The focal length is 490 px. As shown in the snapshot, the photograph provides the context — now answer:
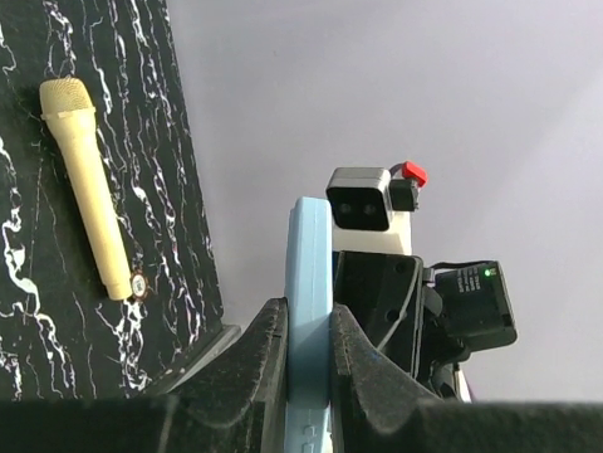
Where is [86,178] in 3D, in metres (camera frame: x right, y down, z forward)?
(-0.217, -0.048, 0.502)

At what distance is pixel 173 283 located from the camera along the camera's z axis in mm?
701

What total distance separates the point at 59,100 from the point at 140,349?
30.1cm

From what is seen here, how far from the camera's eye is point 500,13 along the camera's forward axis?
0.683 m

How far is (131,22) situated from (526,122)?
558 millimetres

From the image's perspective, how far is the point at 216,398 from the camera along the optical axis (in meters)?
0.076

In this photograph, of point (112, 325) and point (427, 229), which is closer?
point (112, 325)

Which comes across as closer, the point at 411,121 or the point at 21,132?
the point at 21,132

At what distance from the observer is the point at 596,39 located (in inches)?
25.56

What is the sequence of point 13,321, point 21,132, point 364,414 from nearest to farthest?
point 364,414
point 13,321
point 21,132

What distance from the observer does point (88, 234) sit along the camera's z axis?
52.4cm

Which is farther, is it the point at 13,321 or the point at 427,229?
the point at 427,229

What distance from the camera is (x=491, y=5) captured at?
27.03 inches

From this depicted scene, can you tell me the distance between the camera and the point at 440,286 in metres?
0.391

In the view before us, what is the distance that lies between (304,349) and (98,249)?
45.2 centimetres

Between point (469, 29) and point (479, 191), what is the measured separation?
22.9cm

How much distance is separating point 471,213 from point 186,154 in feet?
1.467

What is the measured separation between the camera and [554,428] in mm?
32

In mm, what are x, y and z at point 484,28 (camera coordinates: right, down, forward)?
(256, -276, 691)

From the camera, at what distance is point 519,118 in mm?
688

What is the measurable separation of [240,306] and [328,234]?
730 mm

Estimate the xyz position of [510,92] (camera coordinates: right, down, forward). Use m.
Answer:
(0.292, -0.186, 0.686)

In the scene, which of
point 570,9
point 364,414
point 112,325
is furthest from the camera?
point 570,9
